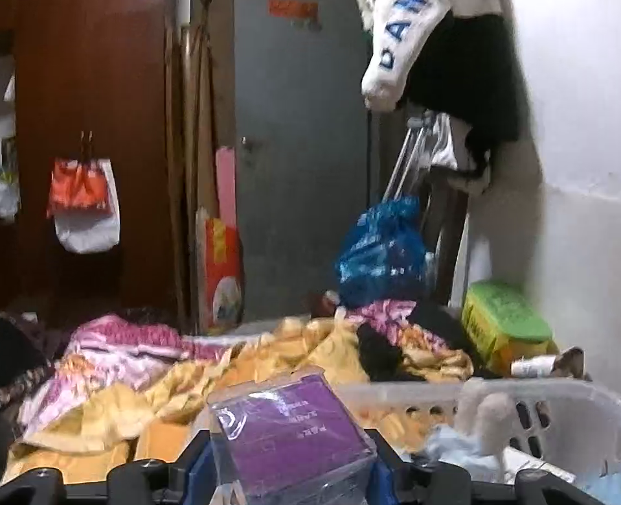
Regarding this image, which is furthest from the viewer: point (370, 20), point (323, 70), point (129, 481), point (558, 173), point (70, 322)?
point (323, 70)

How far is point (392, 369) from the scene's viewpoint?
111.4 centimetres

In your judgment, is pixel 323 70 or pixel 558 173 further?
pixel 323 70

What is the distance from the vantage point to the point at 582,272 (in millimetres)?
1036

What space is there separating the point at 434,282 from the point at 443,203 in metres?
0.286

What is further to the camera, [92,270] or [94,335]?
[92,270]

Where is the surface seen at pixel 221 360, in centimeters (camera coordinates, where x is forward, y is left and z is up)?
(118.0, 22.5, -26.8)

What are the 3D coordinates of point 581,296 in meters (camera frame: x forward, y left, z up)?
(1.040, -0.657, -0.083)

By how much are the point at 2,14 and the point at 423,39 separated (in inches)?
82.07

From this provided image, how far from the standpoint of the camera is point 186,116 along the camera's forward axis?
2468 millimetres

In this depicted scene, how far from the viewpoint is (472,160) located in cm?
134.4

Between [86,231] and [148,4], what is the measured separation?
1155 millimetres

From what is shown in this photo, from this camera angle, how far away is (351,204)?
274.8 cm

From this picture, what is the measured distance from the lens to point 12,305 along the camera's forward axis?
2.201 metres

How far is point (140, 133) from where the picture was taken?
2.165 meters

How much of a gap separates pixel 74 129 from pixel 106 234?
555 millimetres

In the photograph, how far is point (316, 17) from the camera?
2474 mm

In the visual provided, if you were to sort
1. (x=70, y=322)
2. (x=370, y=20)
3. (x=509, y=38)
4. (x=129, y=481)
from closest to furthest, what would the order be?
(x=129, y=481)
(x=509, y=38)
(x=370, y=20)
(x=70, y=322)

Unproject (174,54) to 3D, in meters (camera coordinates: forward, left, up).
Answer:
(2.328, 0.689, 1.061)

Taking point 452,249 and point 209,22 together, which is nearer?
point 452,249

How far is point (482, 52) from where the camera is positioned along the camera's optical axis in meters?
1.225

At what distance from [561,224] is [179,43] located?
215.1 cm

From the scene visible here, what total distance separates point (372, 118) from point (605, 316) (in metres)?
2.007
